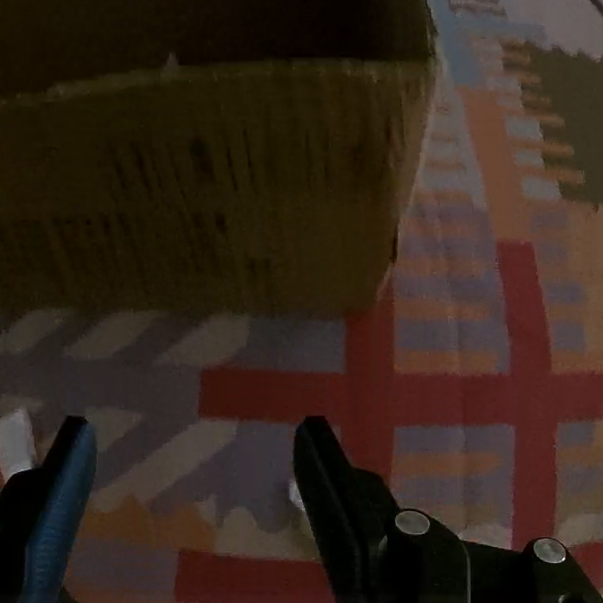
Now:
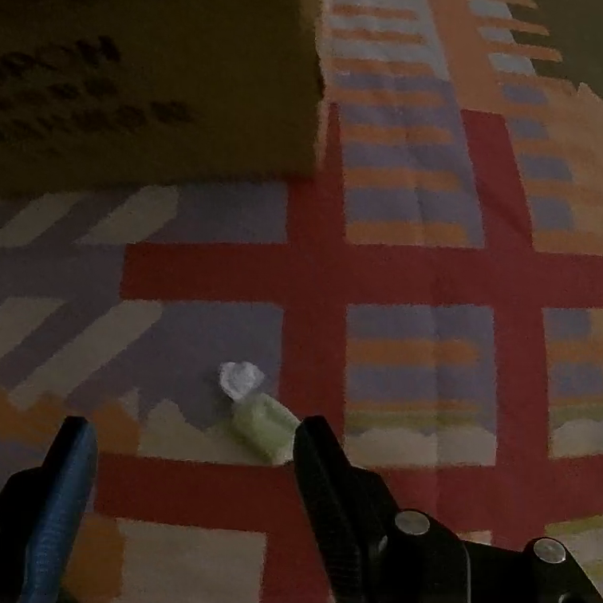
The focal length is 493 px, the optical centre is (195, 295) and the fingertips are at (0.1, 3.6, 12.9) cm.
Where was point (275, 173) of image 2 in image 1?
[337, 309]
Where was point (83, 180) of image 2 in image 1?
[158, 302]
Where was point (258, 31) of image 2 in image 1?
[353, 219]
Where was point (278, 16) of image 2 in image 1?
[373, 211]
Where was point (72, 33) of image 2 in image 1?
[188, 205]
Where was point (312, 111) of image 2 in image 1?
[382, 271]
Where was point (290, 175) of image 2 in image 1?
[350, 311]
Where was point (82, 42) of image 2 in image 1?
[195, 213]
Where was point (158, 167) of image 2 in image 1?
[234, 301]
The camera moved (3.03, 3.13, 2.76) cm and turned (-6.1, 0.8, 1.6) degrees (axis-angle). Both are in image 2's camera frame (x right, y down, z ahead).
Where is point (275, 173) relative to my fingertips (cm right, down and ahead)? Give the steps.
Same point in image 1: (337, 309)
Lens distortion: small
With the camera's turn undone = (337, 309) rotated by (6.1, -0.8, -1.6) degrees = (330, 253)
Parallax in y = 253 - 173 = 80 px
Pixels from centre = 253 - 295 = -42 px
Depth = (focal length · move down - pixels from centre · move ahead) / parallax = (493 · 3.13 - (-42) · 2.76) / 80 = (1543.09 - (-115.92)) / 80 = 1659.01 / 80 = 20.7 cm
Right of the camera ≈ 3.5 cm
Down from the camera ≈ -5.3 cm
Offset = (right, down, depth) - fingertips = (3.5, -5.3, 20.7) - (0.1, 3.6, 12.9) = (3.4, -8.9, 7.8) cm
Would the fingertips close on that exact spot? no
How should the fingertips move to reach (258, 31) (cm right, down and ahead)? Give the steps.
Same point in image 1: (353, 219)
Lens distortion: too large to triangulate
Depth by eye ≈ 12.3 cm
Right of the camera ≈ 1.8 cm
Down from the camera ≈ -7.4 cm
Offset = (right, down, depth) - fingertips = (1.8, -7.4, 12.3) - (0.1, 3.6, 12.9) = (1.7, -11.0, -0.6) cm
Would the fingertips close on that exact spot? no
